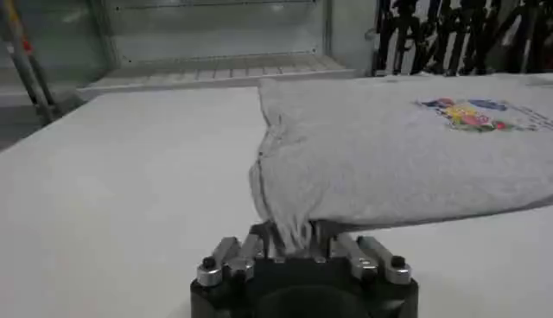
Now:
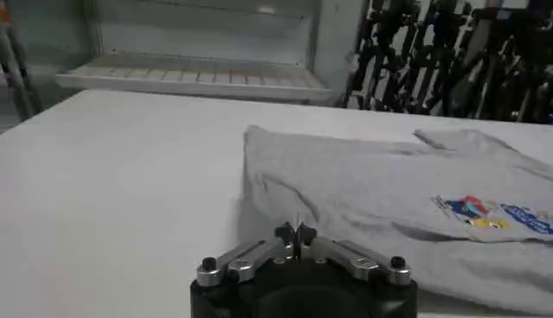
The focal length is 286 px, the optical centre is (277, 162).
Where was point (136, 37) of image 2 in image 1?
[150, 45]
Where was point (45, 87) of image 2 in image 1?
[67, 101]
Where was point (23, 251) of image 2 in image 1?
[37, 253]
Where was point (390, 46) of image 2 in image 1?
[413, 15]
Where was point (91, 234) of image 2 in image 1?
[110, 230]
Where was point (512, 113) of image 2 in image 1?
out of view
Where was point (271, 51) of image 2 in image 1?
[285, 41]
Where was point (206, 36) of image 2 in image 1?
[217, 35]
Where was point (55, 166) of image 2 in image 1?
[72, 165]
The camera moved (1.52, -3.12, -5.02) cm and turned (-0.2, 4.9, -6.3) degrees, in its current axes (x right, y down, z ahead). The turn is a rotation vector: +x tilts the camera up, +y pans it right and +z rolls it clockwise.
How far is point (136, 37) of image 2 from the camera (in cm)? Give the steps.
Match in image 1: (150, 45)
Lens distortion: small
With the camera's turn undone = (150, 45) rotated by (0.2, -4.9, 6.3) degrees = (134, 24)
Parallax in y = 24 - 37 = -13 px
Pixels from centre = 24 - 162 = -138 px
Depth = (focal length × move down - pixels from centre × move ahead) / parallax = (286 × (-3.12) - (-138) × (-5.02)) / (-13) = (-892.32 - 692.76) / (-13) = -1585.08 / (-13) = 121.9 cm
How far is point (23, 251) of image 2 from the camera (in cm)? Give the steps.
Match in image 1: (37, 253)
Lens distortion: small
With the camera's turn undone = (37, 253) rotated by (0.2, -4.9, 6.3) degrees = (-17, 229)
Parallax in x = -17 - 23 = -40 px
Pixels from centre = -17 - 277 = -294 px
Depth = (focal length × move right - pixels from centre × move ahead) / parallax = (286 × 1.52 - (-294) × (-5.02)) / (-40) = (434.72 - 1475.88) / (-40) = -1041.16 / (-40) = 26.0 cm
